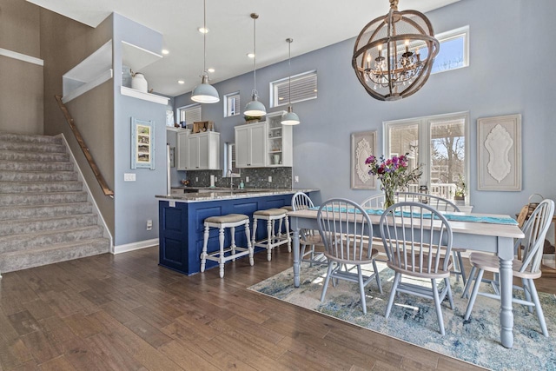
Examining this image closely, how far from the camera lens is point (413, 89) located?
2383 mm

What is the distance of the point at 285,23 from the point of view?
4539mm

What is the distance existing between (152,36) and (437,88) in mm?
4757

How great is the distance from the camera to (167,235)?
3574 millimetres

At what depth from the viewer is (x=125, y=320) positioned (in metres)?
2.24

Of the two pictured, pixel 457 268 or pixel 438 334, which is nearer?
pixel 438 334

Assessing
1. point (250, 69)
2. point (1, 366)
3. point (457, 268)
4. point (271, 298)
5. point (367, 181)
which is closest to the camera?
point (1, 366)

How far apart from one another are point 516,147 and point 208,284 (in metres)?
4.22

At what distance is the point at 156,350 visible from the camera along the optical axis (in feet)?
6.06

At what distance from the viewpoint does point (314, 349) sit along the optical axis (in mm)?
1854

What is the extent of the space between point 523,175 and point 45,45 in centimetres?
975

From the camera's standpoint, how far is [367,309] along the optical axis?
240cm

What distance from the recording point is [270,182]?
628 centimetres

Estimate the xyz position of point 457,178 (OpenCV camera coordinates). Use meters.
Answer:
(2.65, -0.10, 4.06)

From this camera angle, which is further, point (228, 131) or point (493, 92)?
point (228, 131)

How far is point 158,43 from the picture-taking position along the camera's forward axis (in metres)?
4.86

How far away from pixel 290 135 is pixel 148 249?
345 cm

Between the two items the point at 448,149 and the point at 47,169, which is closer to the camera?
the point at 448,149

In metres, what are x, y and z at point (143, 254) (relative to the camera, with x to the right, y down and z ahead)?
(-2.06, 1.05, 4.20)

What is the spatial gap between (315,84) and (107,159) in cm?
403

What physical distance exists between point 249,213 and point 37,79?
6678 mm

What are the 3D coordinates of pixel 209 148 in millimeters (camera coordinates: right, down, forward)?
(-1734, -950, 6980)

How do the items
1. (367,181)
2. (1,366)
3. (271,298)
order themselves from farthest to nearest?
(367,181) > (271,298) > (1,366)
